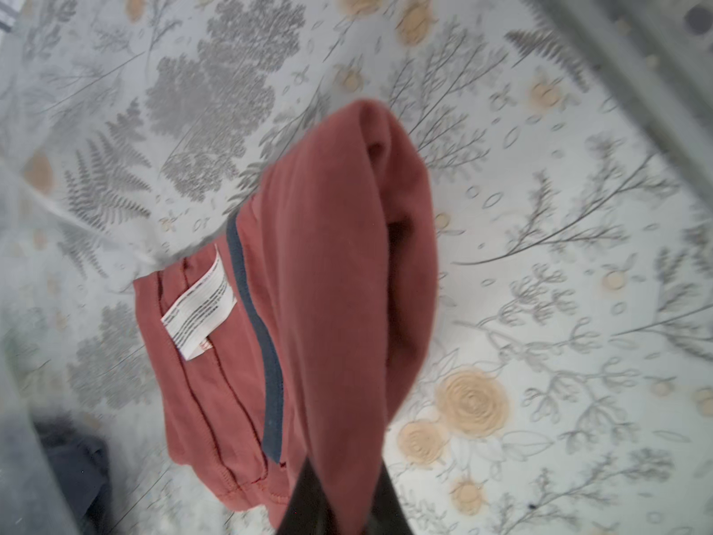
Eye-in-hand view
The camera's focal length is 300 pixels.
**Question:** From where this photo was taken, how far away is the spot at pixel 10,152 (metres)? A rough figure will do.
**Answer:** Estimated at 0.28 metres.

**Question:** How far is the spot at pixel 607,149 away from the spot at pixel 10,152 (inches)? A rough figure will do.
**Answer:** Looks like 19 inches.

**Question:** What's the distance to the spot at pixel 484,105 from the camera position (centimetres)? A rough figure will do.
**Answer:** It's 17 centimetres away.

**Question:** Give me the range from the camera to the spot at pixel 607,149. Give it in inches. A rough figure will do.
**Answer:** Roughly 6 inches from the viewpoint.

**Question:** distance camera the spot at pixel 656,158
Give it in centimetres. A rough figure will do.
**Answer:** Somewhere near 15 centimetres.

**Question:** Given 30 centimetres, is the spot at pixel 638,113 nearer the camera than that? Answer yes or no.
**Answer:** Yes.

